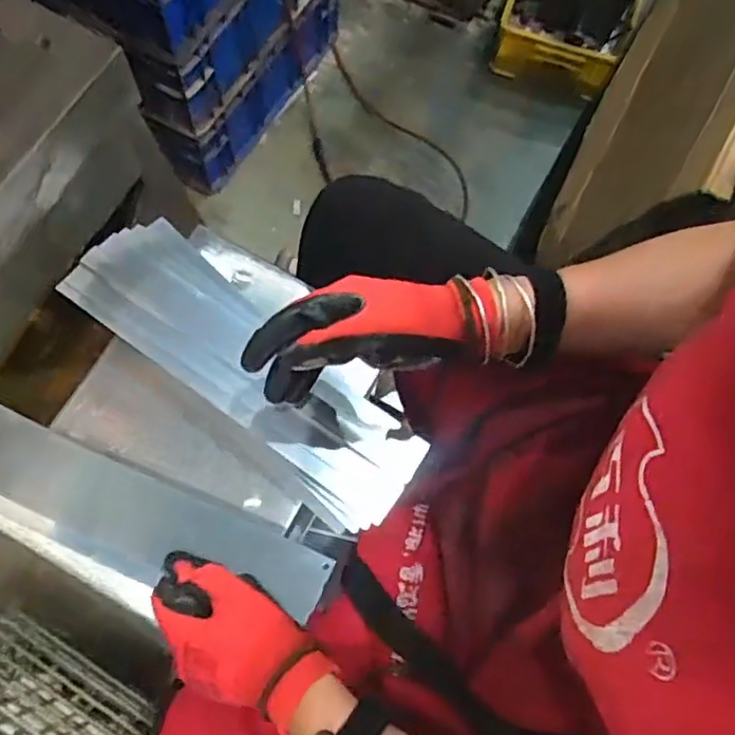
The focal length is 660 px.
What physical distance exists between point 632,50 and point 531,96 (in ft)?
0.660

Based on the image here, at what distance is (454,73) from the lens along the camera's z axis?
4.386ft

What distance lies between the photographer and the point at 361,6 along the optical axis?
139.2 centimetres

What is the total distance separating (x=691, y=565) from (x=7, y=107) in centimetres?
54.4

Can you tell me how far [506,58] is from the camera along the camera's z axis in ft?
4.242

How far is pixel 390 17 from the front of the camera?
1.399 meters

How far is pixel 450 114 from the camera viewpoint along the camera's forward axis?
132.2 centimetres

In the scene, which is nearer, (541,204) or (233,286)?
(233,286)

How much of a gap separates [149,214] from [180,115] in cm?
34.1

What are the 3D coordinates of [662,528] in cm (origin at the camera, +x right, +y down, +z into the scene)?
(13.3, 7.3, 29.5)

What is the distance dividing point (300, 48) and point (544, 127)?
49.8 cm

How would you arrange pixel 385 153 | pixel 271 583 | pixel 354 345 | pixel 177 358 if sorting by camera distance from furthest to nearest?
1. pixel 385 153
2. pixel 177 358
3. pixel 271 583
4. pixel 354 345

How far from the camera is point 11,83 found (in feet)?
1.656

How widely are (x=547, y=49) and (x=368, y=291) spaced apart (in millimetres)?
1059

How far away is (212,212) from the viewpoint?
1.237 m

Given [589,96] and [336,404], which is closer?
[336,404]

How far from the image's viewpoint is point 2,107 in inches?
19.50

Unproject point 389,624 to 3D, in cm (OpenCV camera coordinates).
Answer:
(1.7, 20.1, 51.3)

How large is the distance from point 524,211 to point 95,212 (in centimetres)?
97.0

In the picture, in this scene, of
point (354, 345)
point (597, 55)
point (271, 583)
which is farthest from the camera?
point (597, 55)

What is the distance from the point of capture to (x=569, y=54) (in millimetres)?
1236

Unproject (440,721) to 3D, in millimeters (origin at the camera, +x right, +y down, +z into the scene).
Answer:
(52, 252, 466)

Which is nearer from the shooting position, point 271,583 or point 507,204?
point 271,583
